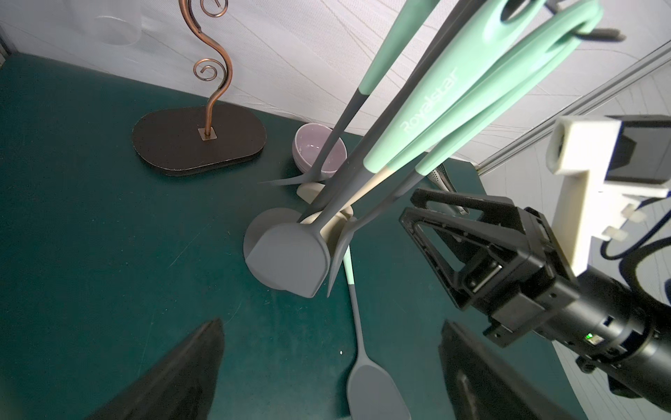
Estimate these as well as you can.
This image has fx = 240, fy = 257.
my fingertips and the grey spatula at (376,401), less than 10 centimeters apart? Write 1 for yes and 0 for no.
0
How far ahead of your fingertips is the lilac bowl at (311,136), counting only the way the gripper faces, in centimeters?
Something like 43.9 centimeters.
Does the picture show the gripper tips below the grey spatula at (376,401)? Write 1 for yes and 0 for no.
0.
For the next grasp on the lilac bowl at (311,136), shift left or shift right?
Left, no doubt.
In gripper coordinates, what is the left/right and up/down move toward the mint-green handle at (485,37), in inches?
It's 2.3 inches right and 4.0 inches up.
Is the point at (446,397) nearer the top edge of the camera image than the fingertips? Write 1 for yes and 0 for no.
0.
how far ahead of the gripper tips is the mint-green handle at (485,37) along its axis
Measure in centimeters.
Approx. 4.5 centimeters.
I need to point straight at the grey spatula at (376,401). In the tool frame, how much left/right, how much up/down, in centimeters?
It's 6.8 centimeters right and 32.3 centimeters down.
